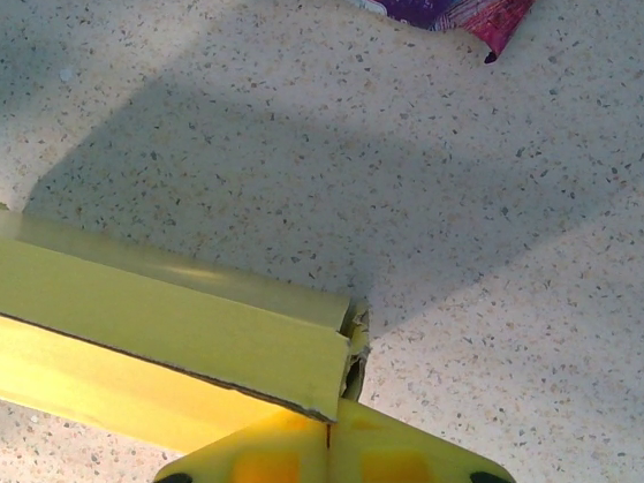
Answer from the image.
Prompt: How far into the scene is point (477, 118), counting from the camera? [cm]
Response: 24 centimetres.

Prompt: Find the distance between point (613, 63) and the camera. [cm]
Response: 23 centimetres.

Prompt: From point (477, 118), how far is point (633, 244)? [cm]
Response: 10 centimetres.

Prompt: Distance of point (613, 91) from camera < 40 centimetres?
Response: Yes.

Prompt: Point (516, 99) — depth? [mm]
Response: 237 millimetres.

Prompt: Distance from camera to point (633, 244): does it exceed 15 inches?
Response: No.

